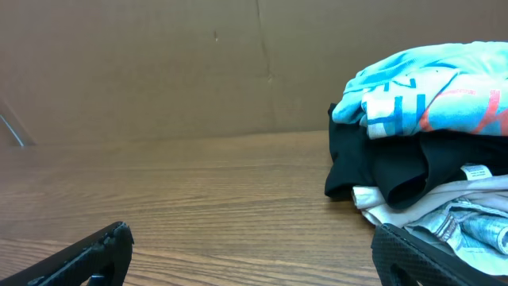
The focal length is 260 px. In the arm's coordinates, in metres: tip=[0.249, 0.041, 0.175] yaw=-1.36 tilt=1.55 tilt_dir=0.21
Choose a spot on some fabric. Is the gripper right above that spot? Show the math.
Fabric: at (408, 164)
Where the gripper would land: below the image
Error right in the image ≈ 0.157 m
Error up in the image ≈ 0.170 m
Image right, in the arm's axes = (cos(yaw), sin(yaw)) = (cos(-1.36), sin(-1.36)) = (0.209, -0.978)
Image up, in the arm's axes = (-sin(yaw), cos(yaw)) = (0.978, 0.209)
Move = error right × image right + error up × image up = 0.157 × (0.209, -0.978) + 0.170 × (0.978, 0.209) = (0.199, -0.118) m
Goal = tip + move = (0.249, 0.041) + (0.199, -0.118) = (0.448, -0.077) m
Length of the move = √(0.199² + (-0.118)²) = 0.231 m
Lined up (within 0.02 m)? 0.231 ≥ 0.02, so no
